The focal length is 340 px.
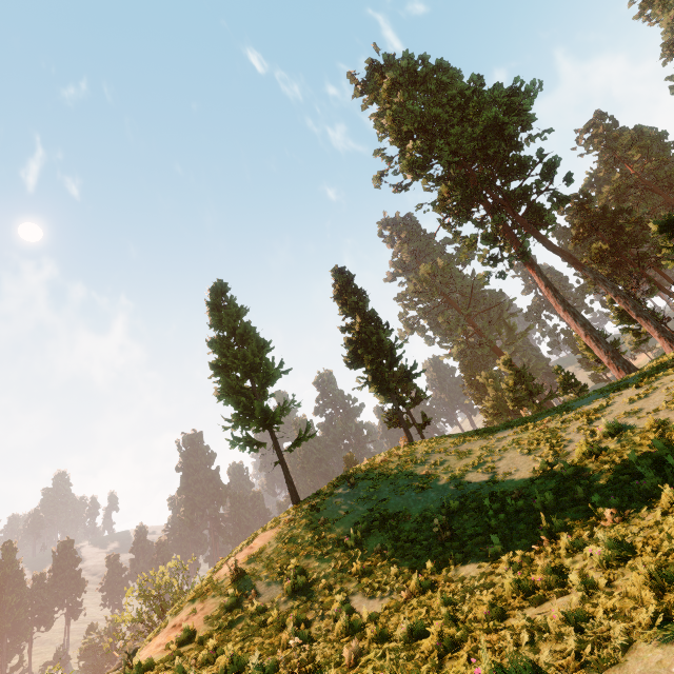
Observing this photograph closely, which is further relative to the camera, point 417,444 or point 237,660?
point 417,444

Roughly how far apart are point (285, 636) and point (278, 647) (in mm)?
252

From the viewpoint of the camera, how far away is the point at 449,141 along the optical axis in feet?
100

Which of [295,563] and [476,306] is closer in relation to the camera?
[295,563]

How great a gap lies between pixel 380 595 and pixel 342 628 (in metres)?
1.76

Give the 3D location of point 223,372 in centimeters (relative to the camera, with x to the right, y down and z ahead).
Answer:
(-737, 230, 2194)

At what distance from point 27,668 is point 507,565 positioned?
128333 mm

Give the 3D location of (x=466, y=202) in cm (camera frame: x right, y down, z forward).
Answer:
(1129, -1175, 2948)

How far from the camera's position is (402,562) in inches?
418

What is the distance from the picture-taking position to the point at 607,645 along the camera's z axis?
3.35m

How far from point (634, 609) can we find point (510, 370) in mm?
35069

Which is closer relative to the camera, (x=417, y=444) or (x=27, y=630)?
(x=417, y=444)

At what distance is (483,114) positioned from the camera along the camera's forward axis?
2694 centimetres

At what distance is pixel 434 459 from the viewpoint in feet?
54.3

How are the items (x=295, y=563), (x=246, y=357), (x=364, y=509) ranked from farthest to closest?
(x=246, y=357)
(x=364, y=509)
(x=295, y=563)

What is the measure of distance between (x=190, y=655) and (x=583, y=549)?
10147mm

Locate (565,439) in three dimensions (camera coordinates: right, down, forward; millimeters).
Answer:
(8489, 3823, 12547)

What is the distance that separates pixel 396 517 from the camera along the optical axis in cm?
1290

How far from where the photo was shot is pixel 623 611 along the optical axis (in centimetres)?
396

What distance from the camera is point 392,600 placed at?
8.62m

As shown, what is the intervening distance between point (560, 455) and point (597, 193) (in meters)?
81.6

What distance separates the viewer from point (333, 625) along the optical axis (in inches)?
334

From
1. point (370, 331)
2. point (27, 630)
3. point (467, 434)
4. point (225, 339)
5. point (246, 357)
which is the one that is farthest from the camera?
point (27, 630)
